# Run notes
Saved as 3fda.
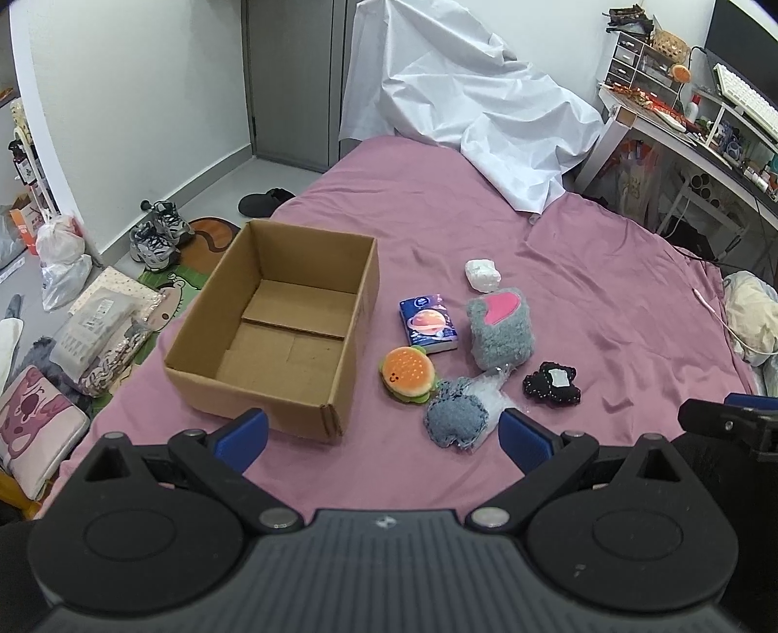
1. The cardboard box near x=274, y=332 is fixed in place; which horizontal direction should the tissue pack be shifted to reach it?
Left.
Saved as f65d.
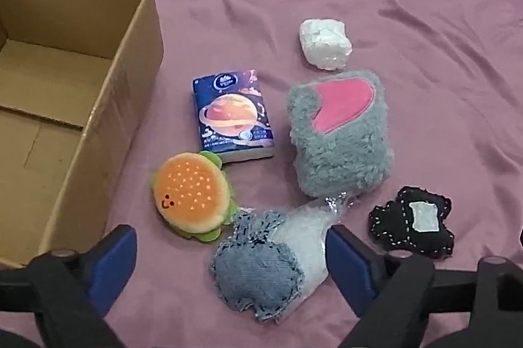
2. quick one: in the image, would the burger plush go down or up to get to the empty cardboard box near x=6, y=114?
Up.
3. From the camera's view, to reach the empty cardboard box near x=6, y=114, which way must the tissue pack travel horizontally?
Left.
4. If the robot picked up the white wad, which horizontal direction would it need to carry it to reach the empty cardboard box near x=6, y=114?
Left.
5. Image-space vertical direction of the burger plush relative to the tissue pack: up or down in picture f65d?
Down.
